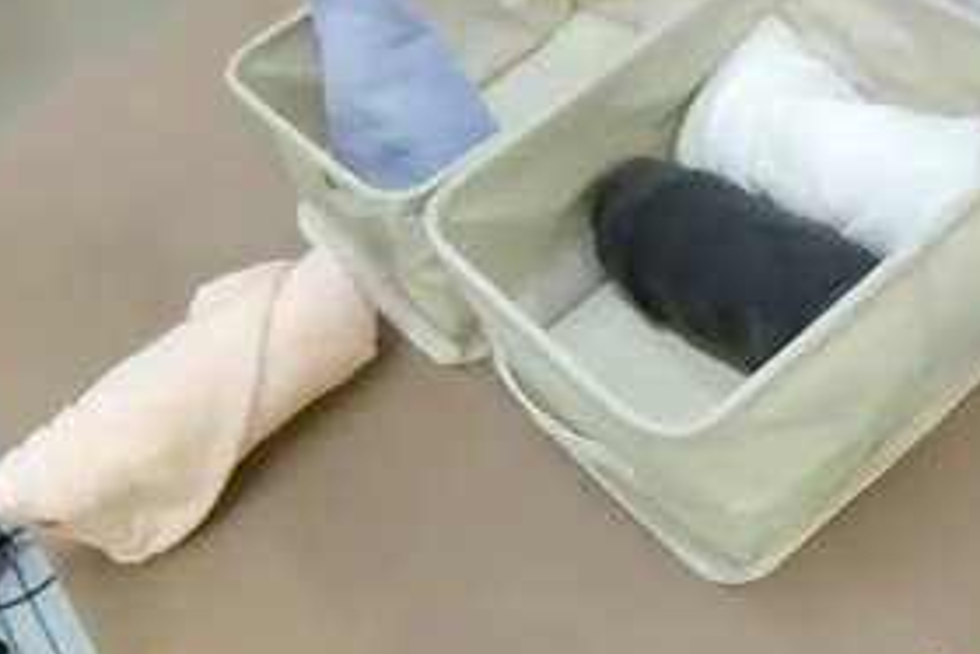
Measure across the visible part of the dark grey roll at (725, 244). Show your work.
Actual size: about 8.3 cm
Opposite edges: (680, 335), (751, 194)
Size in the image = sqrt((751 - 680)^2 + (335 - 194)^2) = 158 px
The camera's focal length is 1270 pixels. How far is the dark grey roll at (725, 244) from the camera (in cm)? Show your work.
Distance from the camera = focal length * actual size / size in the image = 1270 * 8.3 / 158 = 66.7 cm
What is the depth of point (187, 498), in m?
0.70
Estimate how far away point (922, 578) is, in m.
0.59
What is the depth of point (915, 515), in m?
0.61
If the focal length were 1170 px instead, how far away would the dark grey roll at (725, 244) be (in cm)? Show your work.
Distance from the camera = focal length * actual size / size in the image = 1170 * 8.3 / 158 = 61.5 cm
